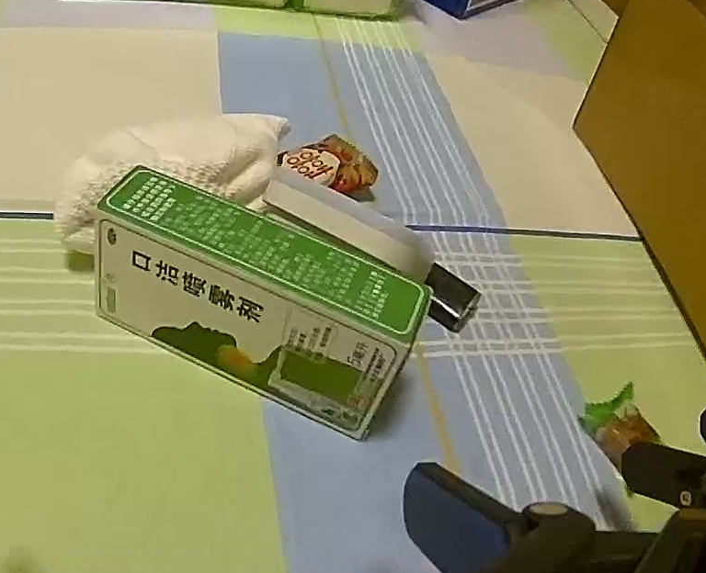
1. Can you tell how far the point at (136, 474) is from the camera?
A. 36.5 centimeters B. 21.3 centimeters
B
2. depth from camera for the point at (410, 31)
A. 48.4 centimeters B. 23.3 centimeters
A
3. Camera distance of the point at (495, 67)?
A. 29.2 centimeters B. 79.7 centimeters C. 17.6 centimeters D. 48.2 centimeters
D
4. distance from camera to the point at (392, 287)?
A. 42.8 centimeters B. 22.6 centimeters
B
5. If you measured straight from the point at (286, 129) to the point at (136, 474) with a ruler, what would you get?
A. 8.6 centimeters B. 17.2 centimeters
B
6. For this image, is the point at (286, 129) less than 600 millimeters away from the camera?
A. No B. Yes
B
